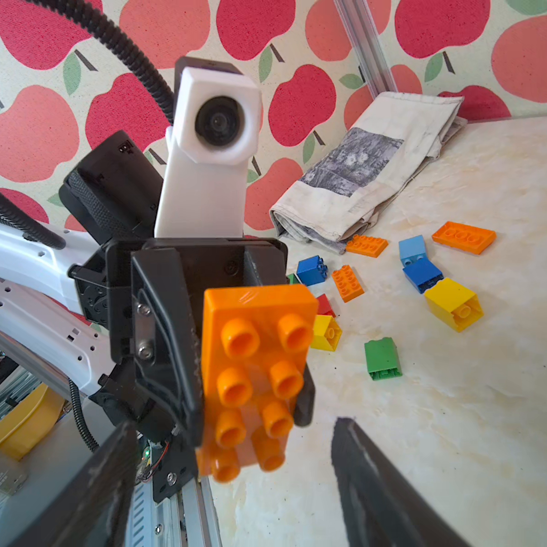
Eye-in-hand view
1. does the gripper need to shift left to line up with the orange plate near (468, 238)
No
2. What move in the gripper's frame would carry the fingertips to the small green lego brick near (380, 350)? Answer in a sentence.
Go 16.8 cm right, 15.2 cm down and 21.3 cm forward.
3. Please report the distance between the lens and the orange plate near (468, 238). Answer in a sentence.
It's about 39.3 cm away.
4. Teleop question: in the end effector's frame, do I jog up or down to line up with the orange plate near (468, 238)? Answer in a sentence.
In the gripper's own frame, pointing straight at the orange plate near (468, 238) requires the gripper to move down.
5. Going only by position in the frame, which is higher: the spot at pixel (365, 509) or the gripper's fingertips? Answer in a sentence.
In the frame, the gripper's fingertips appear higher than the spot at pixel (365, 509).
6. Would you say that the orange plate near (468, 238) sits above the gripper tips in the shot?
Yes.
